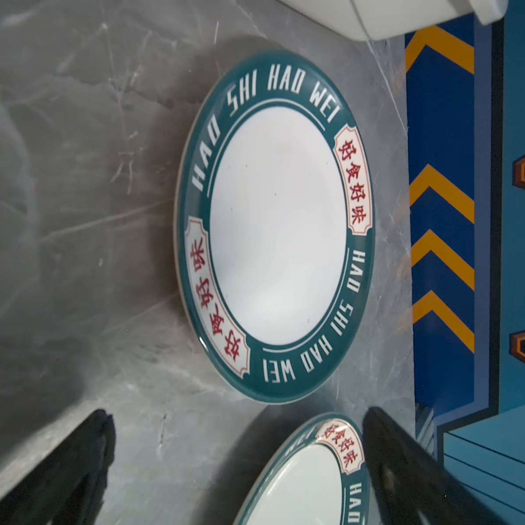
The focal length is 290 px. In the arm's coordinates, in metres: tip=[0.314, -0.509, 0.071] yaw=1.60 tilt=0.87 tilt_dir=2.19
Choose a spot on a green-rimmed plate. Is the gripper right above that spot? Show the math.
Green-rimmed plate: pixel (273, 225)
Going straight down, the gripper lands at: (154, 379)
Error right in the image ~ 0.074 m
Error up in the image ~ 0.067 m
Image right, in the arm's axes = (cos(yaw), sin(yaw)) = (cos(1.60), sin(1.60)) = (-0.029, 1.000)
Image up, in the arm's axes = (-sin(yaw), cos(yaw)) = (-1.000, -0.029)
Move = error right * image right + error up * image up = 0.074 * (-0.029, 1.000) + 0.067 * (-1.000, -0.029) = (-0.069, 0.072) m
Goal = tip + move = (0.314, -0.509) + (-0.069, 0.072) = (0.245, -0.437) m
Distance to move = sqrt((-0.069)**2 + 0.072**2) = 0.100 m
Lined up (within 0.02 m)? 0.100 >= 0.02, so no
